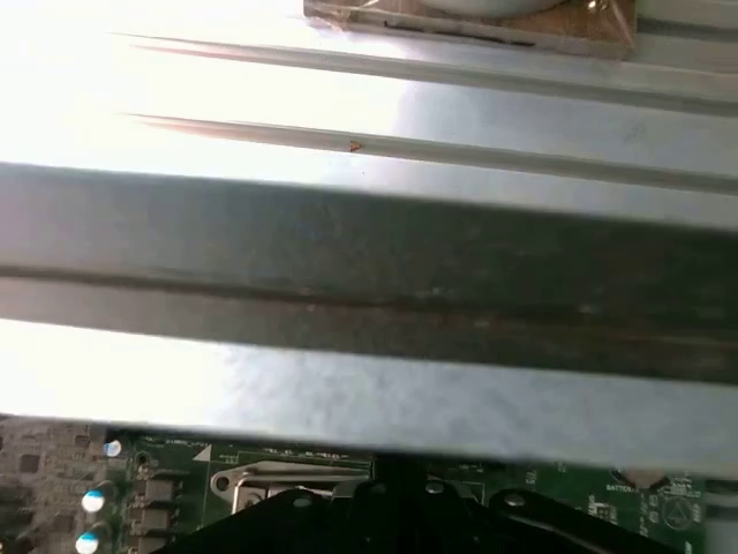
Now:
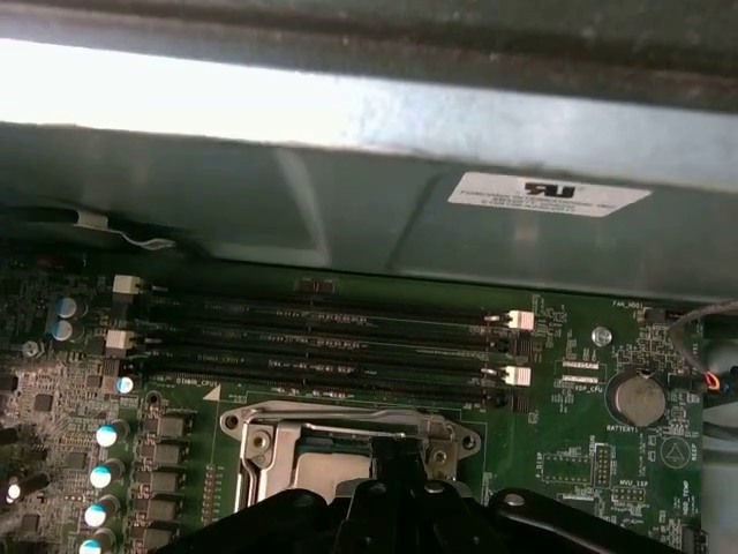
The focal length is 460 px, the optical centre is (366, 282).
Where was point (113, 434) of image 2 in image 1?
[100, 499]
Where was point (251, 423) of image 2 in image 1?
[243, 485]
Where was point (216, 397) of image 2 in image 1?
[206, 458]
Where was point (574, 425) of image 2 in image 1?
[573, 484]
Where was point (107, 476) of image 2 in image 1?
[94, 542]
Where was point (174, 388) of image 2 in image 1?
[164, 448]
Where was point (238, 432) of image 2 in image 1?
[229, 494]
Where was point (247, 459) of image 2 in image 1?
hidden
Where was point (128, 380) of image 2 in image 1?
[116, 442]
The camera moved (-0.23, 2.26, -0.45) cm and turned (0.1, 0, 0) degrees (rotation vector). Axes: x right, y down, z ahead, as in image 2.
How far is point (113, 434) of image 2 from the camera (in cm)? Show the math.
Same point in image 1: (100, 499)
Lens distortion: small
With the camera's turn undone = (100, 499) rotated by (-0.1, 0, 0) degrees = (100, 500)
Disparity in y = 500 − 434 = 66 px
Pixels from centre = 500 − 282 = 218 px
Depth = (focal length × move down − pixels from centre × move ahead) ÷ disparity = (460 × 2.26 − 218 × (-0.45)) ÷ 66 = (1039.6 − (-98.1)) ÷ 66 = 1137.7 ÷ 66 = 17.2 cm
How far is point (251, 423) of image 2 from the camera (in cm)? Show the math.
Same point in image 1: (243, 485)
Lens distortion: small
With the camera's turn undone = (243, 485) rotated by (-0.1, 0, 0) degrees = (243, 486)
Disparity in y = 486 − 423 = 63 px
Pixels from centre = 486 − 282 = 204 px
Depth = (focal length × move down − pixels from centre × move ahead) ÷ disparity = (460 × 2.26 − 204 × (-0.45)) ÷ 63 = (1039.6 − (-91.8)) ÷ 63 = 1131.4 ÷ 63 = 18.0 cm
